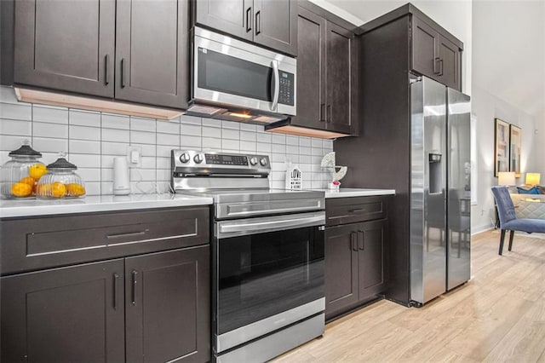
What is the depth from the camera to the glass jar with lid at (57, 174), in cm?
148.1
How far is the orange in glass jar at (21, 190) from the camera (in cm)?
146.1
